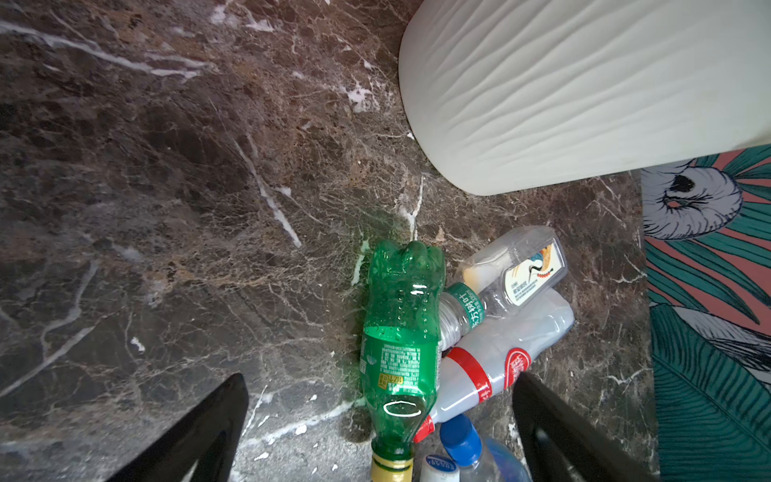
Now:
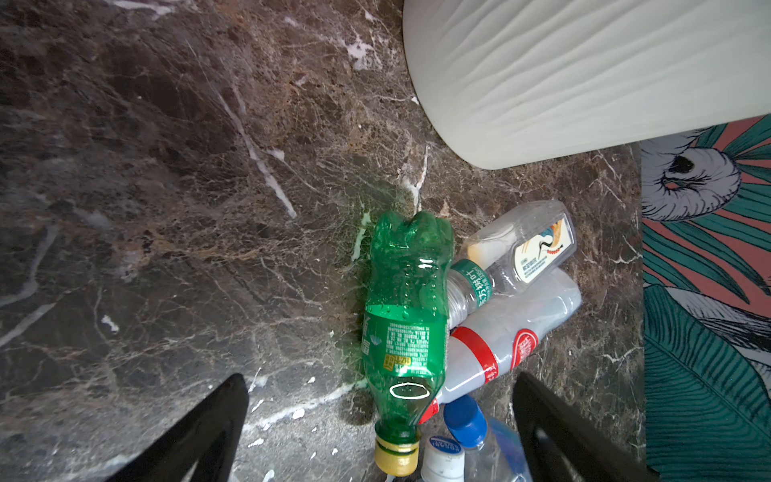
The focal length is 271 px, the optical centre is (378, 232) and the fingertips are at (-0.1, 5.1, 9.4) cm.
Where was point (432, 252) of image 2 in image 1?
[422, 278]
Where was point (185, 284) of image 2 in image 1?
[202, 309]
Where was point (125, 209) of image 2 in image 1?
[154, 244]
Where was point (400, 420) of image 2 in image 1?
[395, 438]
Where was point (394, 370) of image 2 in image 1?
[388, 388]
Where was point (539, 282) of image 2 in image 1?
[531, 303]
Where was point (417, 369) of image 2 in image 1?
[409, 388]
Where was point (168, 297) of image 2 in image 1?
[187, 320]
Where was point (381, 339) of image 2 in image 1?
[376, 359]
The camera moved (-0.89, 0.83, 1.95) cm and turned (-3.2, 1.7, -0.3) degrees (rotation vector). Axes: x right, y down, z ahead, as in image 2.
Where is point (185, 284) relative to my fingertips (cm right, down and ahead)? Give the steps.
Same point in image 1: (202, 309)
Lens distortion: small
With the camera's turn undone = (202, 309) rotated by (3.2, -1.7, 0.3) degrees = (193, 293)
Parallax in y = 293 − 284 = 9 px, too small to triangulate
Depth ≈ 15.5 cm
Right of the camera ≈ -11.0 cm
Down from the camera ≈ 2.8 cm
Offset = (right, down, depth) − fingertips = (-11.0, 2.8, 15.5) − (-0.1, 5.1, 9.4) = (-10.9, -2.3, 6.1) cm
Would the fingertips close on that exact spot? no
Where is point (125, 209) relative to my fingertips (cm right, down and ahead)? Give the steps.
Same point in image 1: (154, 244)
Lens distortion: small, but non-square pixels can throw off triangulation
Depth ≈ 14.3 cm
Right of the camera = (x − centre x) × depth / focal length = (125 − 378) × 14.3 / 271 = -13.4 cm
Down from the camera = (y − centre y) × depth / focal length = (209 − 232) × 14.3 / 271 = -1.2 cm
Offset = (right, down, depth) − fingertips = (-13.4, -1.2, 14.3) − (-0.1, 5.1, 9.4) = (-13.3, -6.3, 4.9) cm
Would the fingertips close on that exact spot? no
